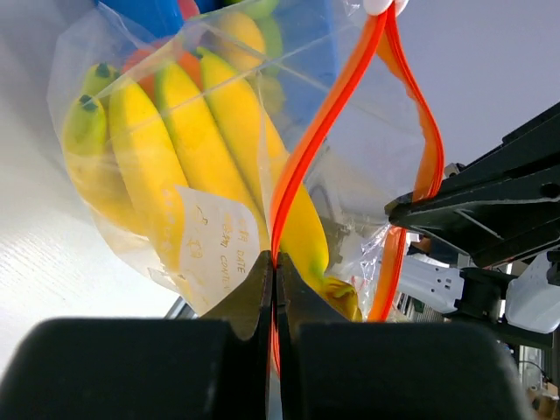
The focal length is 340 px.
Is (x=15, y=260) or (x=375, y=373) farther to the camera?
(x=15, y=260)

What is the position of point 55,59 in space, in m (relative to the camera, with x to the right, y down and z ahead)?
(-0.203, -0.139, 0.304)

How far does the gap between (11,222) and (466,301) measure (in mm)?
556

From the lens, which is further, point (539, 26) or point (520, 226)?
point (539, 26)

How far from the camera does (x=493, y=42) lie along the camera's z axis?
20.16 inches

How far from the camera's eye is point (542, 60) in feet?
1.671

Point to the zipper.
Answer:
(324, 122)

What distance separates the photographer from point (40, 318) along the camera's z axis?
1.048 ft

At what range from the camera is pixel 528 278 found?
40.6cm

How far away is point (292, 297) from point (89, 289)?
0.341 m

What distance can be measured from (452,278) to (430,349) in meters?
0.545

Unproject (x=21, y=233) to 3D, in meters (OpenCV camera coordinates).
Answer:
(-0.229, 0.018, 0.297)

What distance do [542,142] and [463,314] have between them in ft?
1.233

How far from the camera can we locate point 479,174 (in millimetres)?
189

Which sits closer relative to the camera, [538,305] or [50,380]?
[50,380]

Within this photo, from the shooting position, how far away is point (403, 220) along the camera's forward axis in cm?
19.1

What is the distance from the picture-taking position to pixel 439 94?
23.70 inches

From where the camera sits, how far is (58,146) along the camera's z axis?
31.4cm
